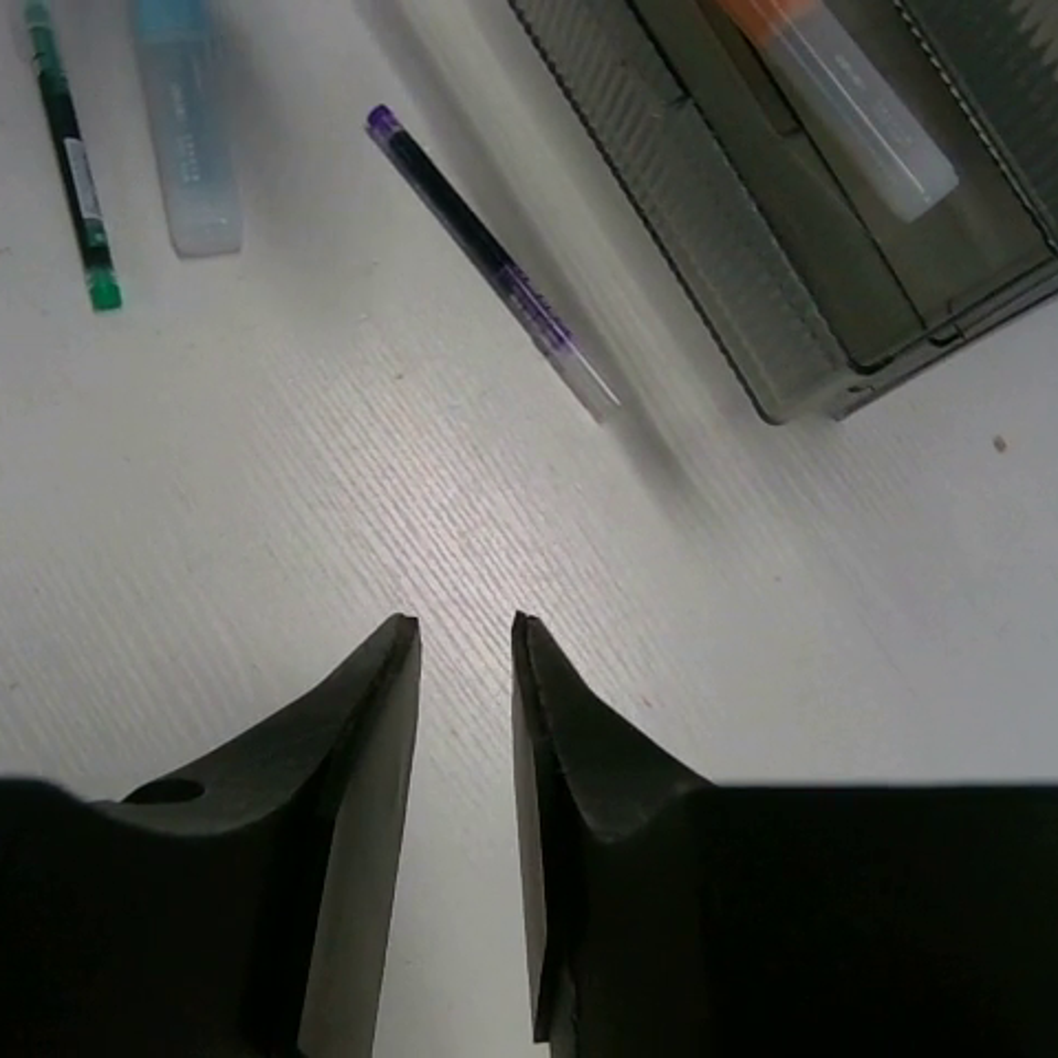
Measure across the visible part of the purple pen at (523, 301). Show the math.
Real size ≈ 14.0 cm
Endpoints: (373, 110), (610, 411)
Size in pixels = sqrt((610 - 373)^2 + (411 - 110)^2) = 383 px
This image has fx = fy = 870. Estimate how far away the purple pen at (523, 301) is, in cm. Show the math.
Distance = focal length * real size / size in pixels = 870 * 14.0 / 383 = 31.8 cm
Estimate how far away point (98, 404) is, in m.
0.28
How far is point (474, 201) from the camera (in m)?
0.32
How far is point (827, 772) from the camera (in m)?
0.31
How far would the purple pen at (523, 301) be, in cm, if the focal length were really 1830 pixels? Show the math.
Distance = focal length * real size / size in pixels = 1830 * 14.0 / 383 = 66.9 cm
